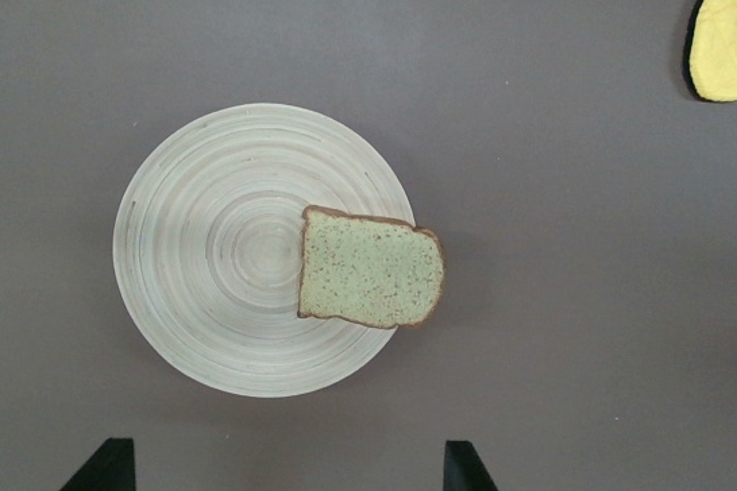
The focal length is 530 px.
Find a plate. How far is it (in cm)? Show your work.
Pixel: (205, 259)
Edge pixels: (235, 392), (284, 105)
Span in pixels = sqrt((284 - 235)**2 + (392 - 105)**2) = 291 px
True span ~ 29.9 cm
Depth = focal length * true span / span in pixels = 530 * 29.9 / 291 = 54.5 cm
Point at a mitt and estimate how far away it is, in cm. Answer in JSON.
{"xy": [725, 19], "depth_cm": 50.0}
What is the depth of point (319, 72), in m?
0.51
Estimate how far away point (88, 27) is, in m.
0.49
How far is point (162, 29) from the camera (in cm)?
49.4
